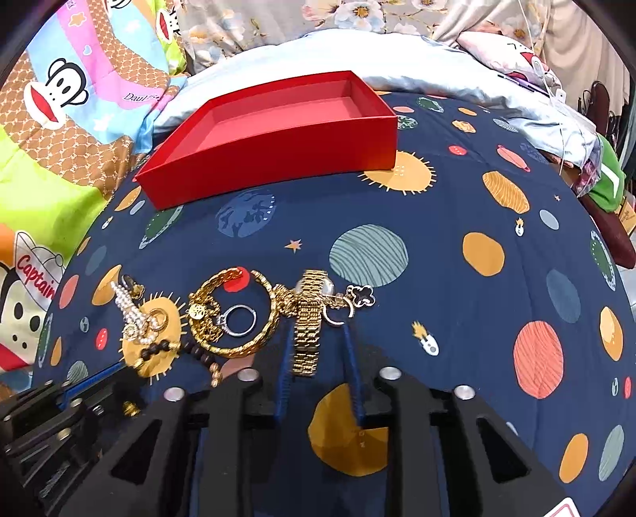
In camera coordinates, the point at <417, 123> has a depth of 25.4 cm.
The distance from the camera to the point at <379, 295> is 13.6 cm.
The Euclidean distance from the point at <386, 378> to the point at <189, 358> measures 11.6 cm.
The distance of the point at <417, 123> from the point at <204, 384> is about 34.1 cm.
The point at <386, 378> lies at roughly 7.5 cm from the camera.
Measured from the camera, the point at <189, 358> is 12.8 cm away.
